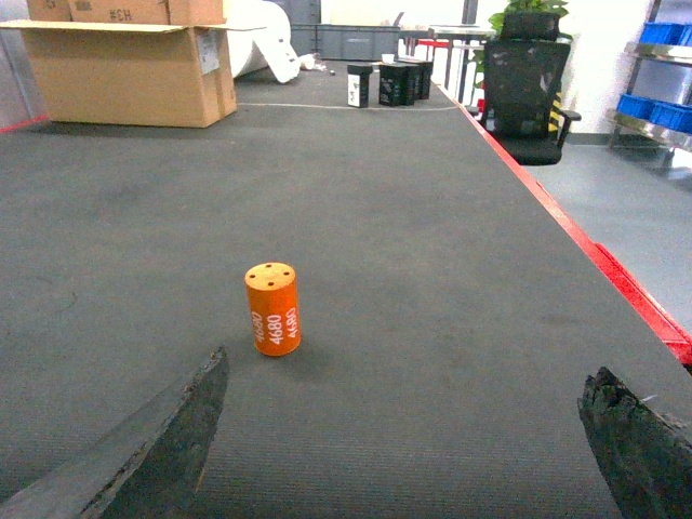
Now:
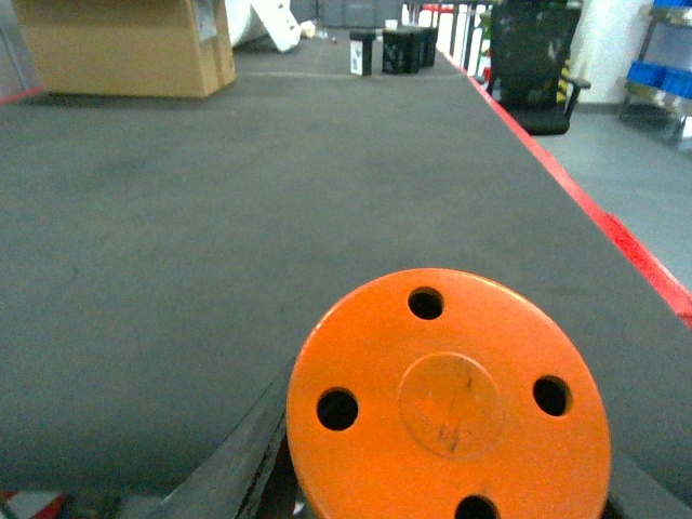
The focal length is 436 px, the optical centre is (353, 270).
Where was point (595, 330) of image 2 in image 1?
[585, 359]
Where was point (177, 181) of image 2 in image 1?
[177, 208]
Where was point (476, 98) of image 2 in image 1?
[469, 130]
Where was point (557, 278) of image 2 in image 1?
[548, 307]
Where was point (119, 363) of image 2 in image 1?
[116, 390]
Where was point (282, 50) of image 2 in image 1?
[282, 81]
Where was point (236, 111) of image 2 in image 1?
[236, 141]
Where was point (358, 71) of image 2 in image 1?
[355, 103]
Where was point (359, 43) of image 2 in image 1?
[356, 76]
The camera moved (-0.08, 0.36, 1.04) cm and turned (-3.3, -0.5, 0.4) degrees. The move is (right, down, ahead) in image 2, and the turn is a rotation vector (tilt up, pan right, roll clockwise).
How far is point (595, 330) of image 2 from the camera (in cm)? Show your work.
In image 1: (585, 359)
Lens distortion: small
Corrected for the turn = (585, 359) rotated by (3.3, 0.5, -0.4) degrees = (588, 332)
Disparity in x = 588 - 595 = -7 px, too small to triangulate
Estimated depth ~ 42.1 cm
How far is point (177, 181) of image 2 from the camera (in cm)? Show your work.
In image 1: (177, 208)
Lens distortion: small
Corrected for the turn = (177, 208) rotated by (3.3, 0.5, -0.4) degrees = (179, 184)
Disparity in y = 184 - 181 = 3 px, too small to triangulate
Estimated depth ~ 71.2 cm
